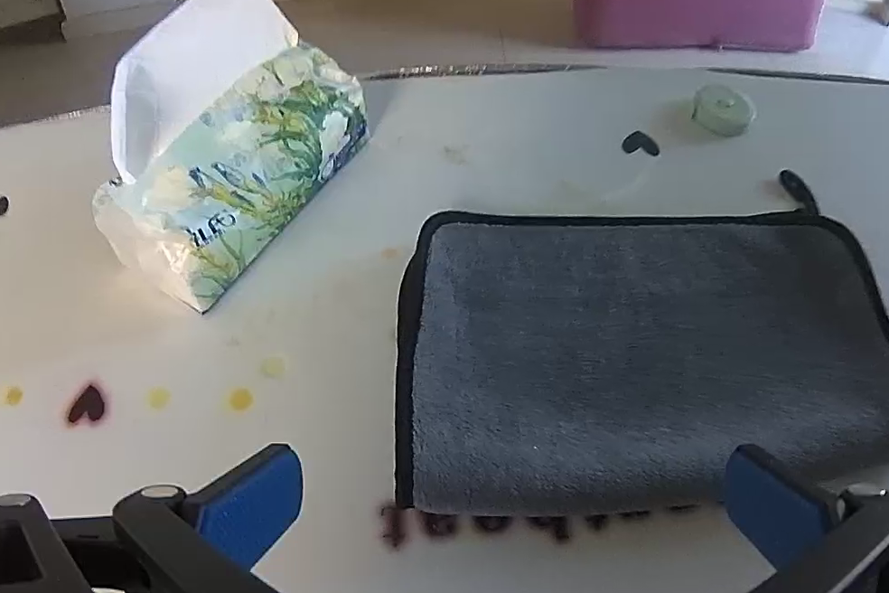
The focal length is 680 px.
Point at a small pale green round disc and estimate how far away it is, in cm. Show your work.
Position in the image: (724, 108)
Endpoints: (693, 95), (750, 126)
Apparent size = sqrt((750 - 693)^2 + (126 - 95)^2) = 65 px
Real size: about 5.0 cm
Distance = focal length * real size / apparent size = 680 * 5.0 / 65 = 52.3 cm
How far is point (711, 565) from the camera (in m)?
0.307
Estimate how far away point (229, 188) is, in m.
0.354
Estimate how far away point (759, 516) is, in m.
0.124
